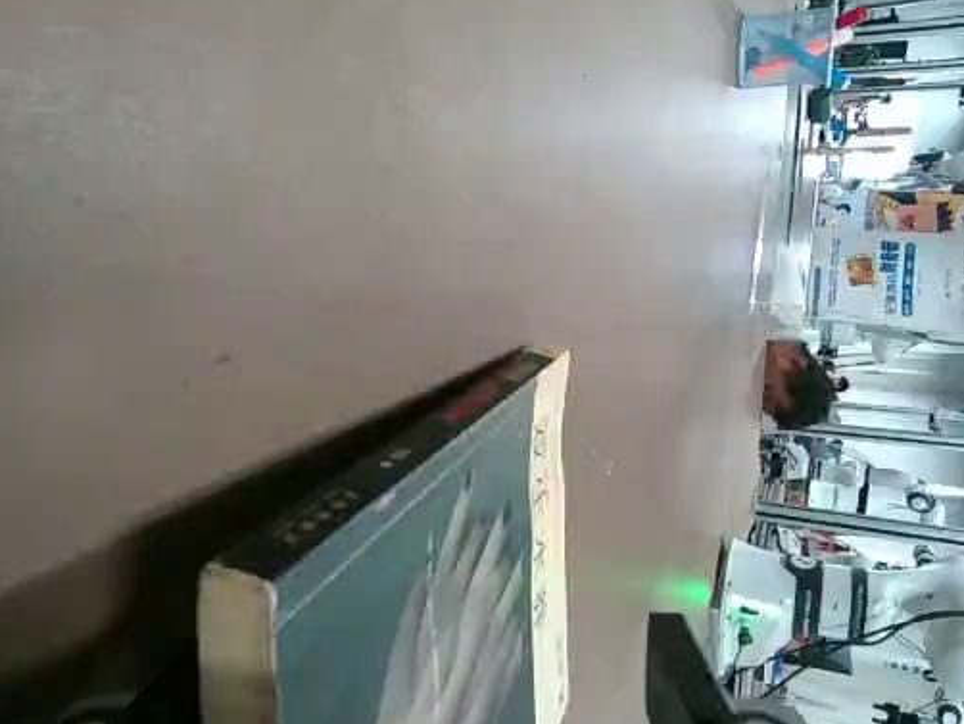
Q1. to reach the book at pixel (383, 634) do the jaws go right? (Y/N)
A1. N.

